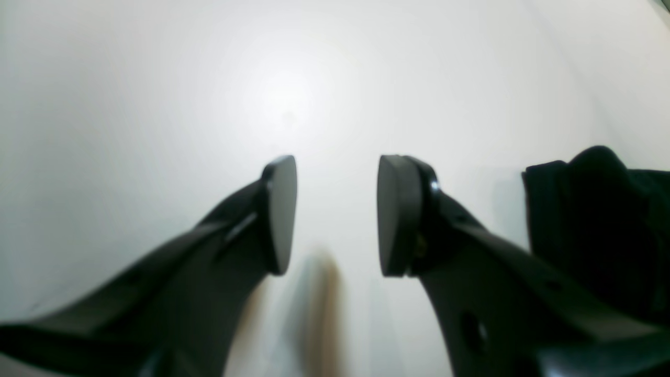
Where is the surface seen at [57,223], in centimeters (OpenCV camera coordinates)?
(-14.2, 1.6, 14.0)

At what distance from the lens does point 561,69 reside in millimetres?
278

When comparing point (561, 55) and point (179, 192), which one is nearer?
point (179, 192)

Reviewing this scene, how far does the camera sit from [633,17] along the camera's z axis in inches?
13.38

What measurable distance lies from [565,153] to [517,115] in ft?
0.191

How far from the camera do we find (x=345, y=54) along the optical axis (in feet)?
0.693

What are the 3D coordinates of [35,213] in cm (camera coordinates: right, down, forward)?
(-15.2, 1.1, 13.8)

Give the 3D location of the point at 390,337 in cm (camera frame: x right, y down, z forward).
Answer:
(3.1, 8.9, 17.4)

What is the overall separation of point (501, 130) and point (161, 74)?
0.841ft

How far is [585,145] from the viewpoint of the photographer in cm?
26.6

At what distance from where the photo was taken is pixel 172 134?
165 millimetres

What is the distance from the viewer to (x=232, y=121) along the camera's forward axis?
17.8 centimetres

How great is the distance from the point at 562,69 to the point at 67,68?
0.396 meters

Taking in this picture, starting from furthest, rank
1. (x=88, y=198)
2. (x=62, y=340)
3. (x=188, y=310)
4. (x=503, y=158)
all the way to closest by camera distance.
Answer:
(x=503, y=158)
(x=88, y=198)
(x=188, y=310)
(x=62, y=340)

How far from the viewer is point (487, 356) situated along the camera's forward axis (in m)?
0.067

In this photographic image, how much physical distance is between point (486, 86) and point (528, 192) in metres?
0.097

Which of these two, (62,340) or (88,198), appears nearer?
(62,340)

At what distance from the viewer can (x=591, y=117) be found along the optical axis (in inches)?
10.89

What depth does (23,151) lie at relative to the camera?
0.143 metres

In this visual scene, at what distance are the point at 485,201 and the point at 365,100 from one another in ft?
0.399

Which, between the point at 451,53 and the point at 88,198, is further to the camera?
the point at 451,53

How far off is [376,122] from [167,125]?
134 millimetres

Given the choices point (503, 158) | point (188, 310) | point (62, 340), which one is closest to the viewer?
point (62, 340)
